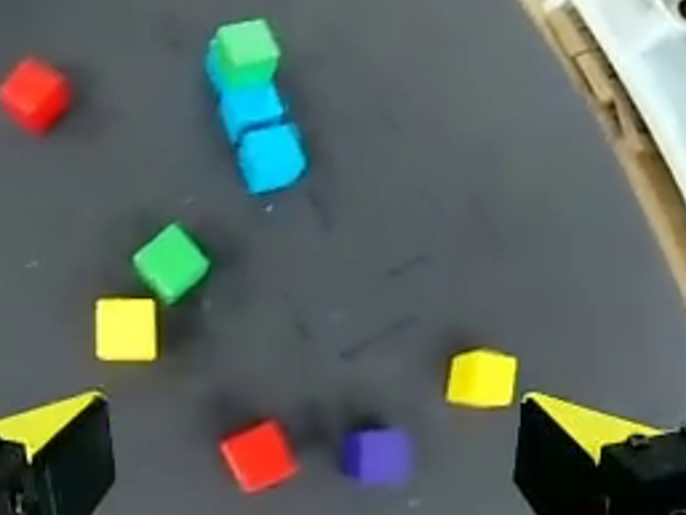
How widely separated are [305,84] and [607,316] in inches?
11.90

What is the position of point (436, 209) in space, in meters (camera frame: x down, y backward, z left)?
(-0.034, -0.399, -0.067)

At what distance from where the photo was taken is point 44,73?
299 mm

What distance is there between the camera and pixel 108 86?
343 mm

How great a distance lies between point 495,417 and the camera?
37.0 centimetres

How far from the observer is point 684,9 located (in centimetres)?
117.7

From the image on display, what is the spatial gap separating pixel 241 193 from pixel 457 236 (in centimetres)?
15.5

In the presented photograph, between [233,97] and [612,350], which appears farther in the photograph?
[612,350]

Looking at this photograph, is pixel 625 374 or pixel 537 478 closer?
pixel 537 478

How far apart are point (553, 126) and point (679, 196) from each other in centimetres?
142.9

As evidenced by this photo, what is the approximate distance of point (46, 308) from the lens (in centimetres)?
29.6

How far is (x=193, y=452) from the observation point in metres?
0.30

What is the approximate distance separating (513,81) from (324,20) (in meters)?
0.17

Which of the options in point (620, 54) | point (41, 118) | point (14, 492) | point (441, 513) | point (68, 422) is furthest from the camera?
point (620, 54)

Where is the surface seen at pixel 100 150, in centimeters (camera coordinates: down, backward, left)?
(-6.6, -33.0, 15.4)

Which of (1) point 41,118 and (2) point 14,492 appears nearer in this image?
(2) point 14,492

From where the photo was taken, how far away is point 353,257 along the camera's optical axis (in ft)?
1.21

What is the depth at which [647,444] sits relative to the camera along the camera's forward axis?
0.08 meters

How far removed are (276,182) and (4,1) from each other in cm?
25.1

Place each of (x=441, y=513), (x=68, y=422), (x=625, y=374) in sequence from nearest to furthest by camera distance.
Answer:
(x=68, y=422) < (x=441, y=513) < (x=625, y=374)

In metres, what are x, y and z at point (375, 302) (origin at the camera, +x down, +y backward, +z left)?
(0.029, -0.364, -0.021)

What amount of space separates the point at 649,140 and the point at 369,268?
1538mm

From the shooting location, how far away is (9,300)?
28.9cm
